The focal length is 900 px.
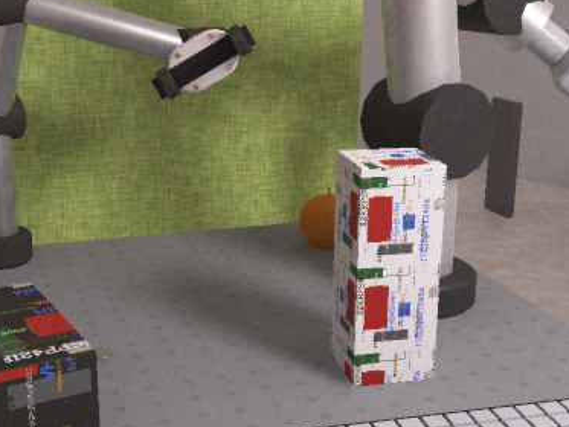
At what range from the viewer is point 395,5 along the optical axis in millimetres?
832

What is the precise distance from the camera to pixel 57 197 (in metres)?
1.24

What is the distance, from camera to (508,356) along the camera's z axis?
813mm

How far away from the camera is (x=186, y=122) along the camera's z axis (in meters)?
1.27

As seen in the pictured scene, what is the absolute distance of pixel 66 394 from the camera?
2.138ft

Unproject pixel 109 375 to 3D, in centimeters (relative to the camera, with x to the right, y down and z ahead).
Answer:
(-14.9, 13.8, 76.5)

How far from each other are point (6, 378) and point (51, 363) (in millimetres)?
32

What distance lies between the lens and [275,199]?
1.34 m

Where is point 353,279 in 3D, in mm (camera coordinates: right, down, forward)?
(56, 54, 736)

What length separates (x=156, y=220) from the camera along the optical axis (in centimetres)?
129.1

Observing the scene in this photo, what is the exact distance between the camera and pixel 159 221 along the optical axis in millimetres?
1293

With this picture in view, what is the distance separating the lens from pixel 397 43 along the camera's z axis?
84.5 centimetres

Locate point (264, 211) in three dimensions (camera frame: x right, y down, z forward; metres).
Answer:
(-0.029, -0.003, 1.343)
